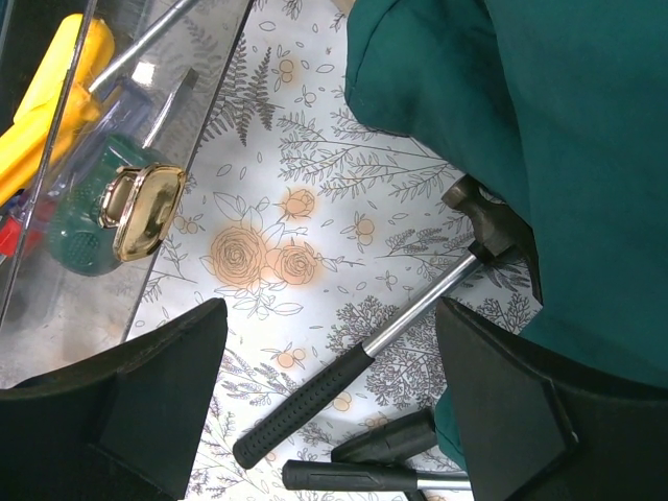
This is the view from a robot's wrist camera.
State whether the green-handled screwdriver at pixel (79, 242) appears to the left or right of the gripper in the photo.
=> left
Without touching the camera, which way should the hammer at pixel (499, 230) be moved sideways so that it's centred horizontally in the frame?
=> left
